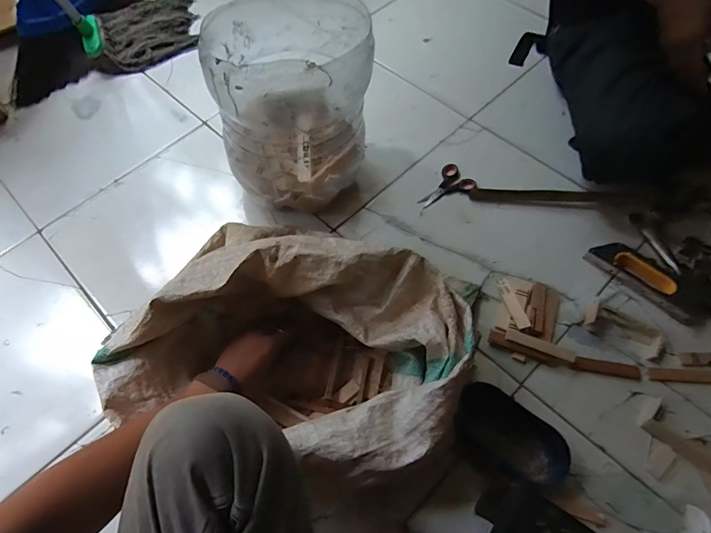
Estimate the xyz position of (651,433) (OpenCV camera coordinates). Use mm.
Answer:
(403, 233, 597)

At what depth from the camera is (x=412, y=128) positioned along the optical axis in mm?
887

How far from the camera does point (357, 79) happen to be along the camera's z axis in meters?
0.567

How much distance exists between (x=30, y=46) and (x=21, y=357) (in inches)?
29.25

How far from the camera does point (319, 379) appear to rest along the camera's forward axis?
60.2 centimetres

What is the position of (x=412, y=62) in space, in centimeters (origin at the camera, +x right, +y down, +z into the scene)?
(12.0, -45.0, 97.4)

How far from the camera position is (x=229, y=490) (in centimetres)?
30.0

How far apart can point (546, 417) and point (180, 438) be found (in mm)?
514

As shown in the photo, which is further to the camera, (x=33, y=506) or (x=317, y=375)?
(x=317, y=375)

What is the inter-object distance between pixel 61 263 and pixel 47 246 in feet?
0.174

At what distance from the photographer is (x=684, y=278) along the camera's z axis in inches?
28.44

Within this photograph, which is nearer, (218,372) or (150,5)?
(218,372)

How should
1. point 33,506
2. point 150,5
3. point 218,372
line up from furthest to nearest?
point 150,5 > point 218,372 > point 33,506

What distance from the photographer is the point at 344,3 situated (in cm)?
61.7

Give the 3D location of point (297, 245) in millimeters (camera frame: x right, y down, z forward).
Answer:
(-76, -26, 519)

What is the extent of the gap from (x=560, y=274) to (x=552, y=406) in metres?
0.223

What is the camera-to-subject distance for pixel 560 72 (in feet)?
2.986

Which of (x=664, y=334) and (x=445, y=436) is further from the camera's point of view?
(x=664, y=334)

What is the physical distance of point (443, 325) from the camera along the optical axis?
52.7cm

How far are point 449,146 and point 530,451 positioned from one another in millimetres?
573

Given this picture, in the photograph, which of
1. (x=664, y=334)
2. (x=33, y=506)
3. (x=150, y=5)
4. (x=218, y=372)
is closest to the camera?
(x=33, y=506)

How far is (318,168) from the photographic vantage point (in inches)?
27.89

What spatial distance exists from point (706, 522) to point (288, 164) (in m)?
0.748
